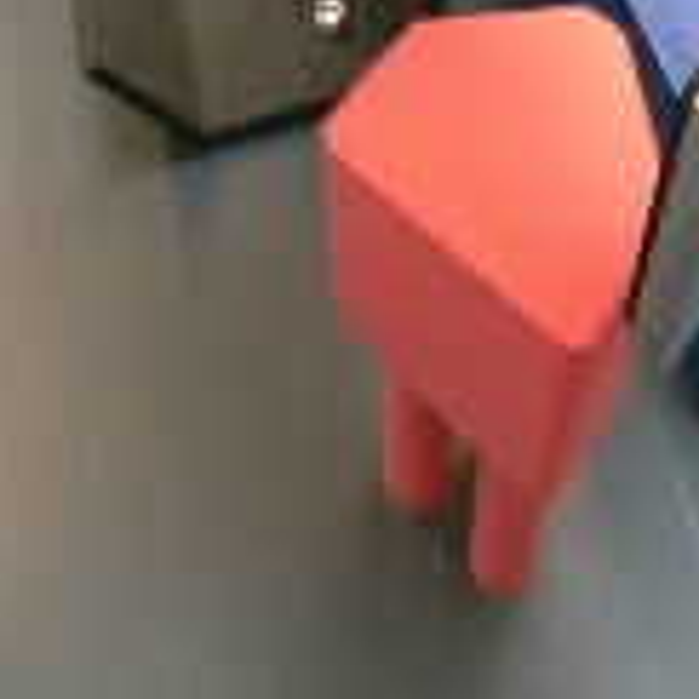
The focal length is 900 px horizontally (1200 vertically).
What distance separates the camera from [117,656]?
0.217 m

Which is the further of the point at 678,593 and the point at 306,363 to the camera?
the point at 306,363

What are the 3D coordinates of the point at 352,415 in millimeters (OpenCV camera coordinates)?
(1, 13, 238)

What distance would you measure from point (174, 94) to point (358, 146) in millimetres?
136

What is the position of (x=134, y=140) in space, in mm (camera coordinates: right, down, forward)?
(-67, -49, 281)

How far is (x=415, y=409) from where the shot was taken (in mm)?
193

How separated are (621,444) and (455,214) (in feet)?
0.370

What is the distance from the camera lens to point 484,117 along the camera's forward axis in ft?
0.513

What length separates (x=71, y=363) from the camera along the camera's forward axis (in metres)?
0.249

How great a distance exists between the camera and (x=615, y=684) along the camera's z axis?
206mm

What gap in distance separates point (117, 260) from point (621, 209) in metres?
0.165

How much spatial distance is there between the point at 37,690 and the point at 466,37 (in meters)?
0.147

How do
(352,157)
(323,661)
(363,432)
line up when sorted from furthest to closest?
(363,432)
(323,661)
(352,157)

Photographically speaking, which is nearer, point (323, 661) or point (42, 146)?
point (323, 661)

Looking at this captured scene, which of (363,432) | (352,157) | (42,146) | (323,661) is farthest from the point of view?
(42,146)

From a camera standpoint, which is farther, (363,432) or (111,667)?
(363,432)

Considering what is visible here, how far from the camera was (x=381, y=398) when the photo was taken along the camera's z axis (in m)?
0.240

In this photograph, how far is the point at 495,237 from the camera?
135mm

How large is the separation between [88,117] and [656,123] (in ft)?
0.570

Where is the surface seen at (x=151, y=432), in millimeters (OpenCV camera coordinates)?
(-51, 16, 240)

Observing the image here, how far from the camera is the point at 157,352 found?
0.249 m

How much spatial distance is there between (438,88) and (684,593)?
4.58 inches

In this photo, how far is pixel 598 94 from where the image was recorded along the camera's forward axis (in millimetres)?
161
